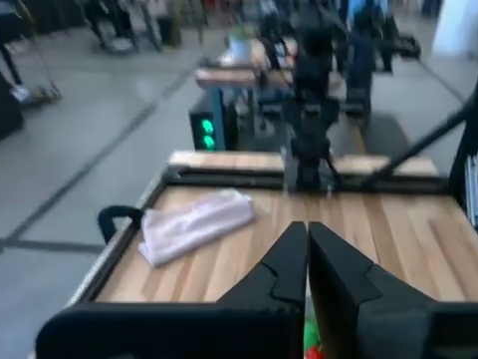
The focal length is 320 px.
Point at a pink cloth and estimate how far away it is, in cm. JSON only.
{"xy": [178, 229], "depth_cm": 67.9}
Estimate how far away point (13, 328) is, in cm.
143.5
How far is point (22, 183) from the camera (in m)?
2.38
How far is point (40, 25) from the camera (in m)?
4.77
